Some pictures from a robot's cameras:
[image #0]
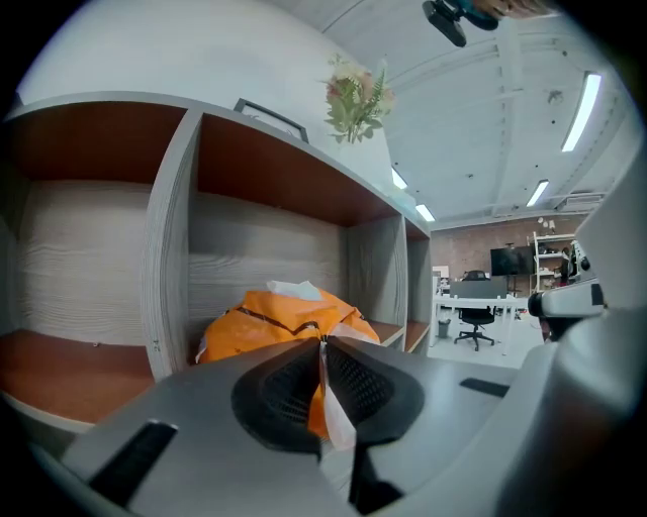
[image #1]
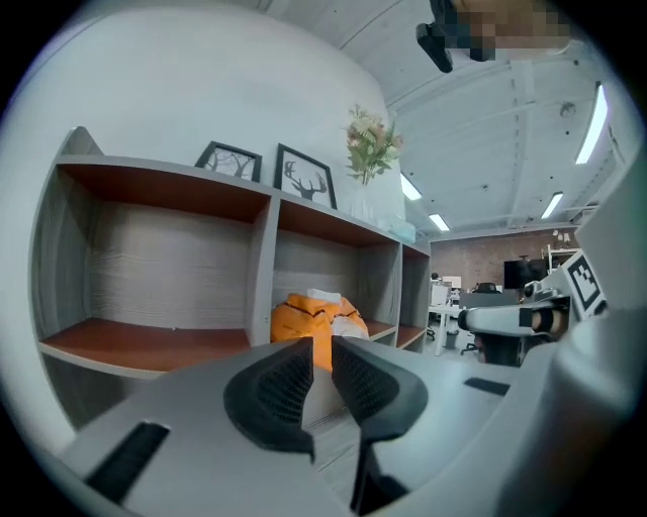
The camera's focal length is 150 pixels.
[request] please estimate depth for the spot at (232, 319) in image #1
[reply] I'd estimate 0.24m.
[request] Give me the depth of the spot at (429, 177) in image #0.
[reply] It's roughly 2.55m from the lens.
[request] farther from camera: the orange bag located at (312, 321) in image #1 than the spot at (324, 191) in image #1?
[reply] Nope
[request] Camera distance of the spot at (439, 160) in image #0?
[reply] About 2.01m from the camera.
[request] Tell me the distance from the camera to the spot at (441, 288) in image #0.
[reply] Maybe 2.17m.
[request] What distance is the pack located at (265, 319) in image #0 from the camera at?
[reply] Maybe 0.11m.
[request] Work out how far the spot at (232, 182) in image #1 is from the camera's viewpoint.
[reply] Around 0.14m.
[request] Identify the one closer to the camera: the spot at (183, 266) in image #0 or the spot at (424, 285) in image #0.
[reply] The nearer one is the spot at (183, 266) in image #0.
